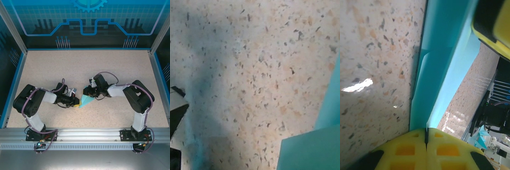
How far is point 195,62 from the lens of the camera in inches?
7.43

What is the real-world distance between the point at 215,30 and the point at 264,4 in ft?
0.154

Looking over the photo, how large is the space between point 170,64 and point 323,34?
16.1 cm

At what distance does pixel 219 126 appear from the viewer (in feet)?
0.557

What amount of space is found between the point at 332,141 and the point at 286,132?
0.047 metres

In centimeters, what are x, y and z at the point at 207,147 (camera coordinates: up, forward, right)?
(-4.5, 18.9, -3.5)

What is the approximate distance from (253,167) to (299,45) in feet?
0.244

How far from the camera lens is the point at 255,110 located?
0.450 feet

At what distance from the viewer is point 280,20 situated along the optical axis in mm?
116

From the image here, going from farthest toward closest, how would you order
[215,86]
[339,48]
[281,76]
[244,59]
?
[215,86] > [244,59] > [281,76] > [339,48]

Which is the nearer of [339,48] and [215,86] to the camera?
[339,48]

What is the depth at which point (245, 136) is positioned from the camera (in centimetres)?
14.7

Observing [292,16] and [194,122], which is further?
[194,122]

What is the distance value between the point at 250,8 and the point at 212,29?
0.040 meters

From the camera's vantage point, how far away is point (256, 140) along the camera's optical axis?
13.9cm

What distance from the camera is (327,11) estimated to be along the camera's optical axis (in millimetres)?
96

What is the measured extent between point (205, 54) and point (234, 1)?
0.046 m

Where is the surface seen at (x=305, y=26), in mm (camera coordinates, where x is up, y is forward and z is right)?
(23, 105, 20)

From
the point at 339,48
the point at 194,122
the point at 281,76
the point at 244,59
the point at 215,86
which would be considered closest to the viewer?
the point at 339,48

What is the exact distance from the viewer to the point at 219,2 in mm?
154

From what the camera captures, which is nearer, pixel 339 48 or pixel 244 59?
pixel 339 48

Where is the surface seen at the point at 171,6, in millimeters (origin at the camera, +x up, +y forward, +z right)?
(61, 211, -65)

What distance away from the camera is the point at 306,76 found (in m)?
0.107
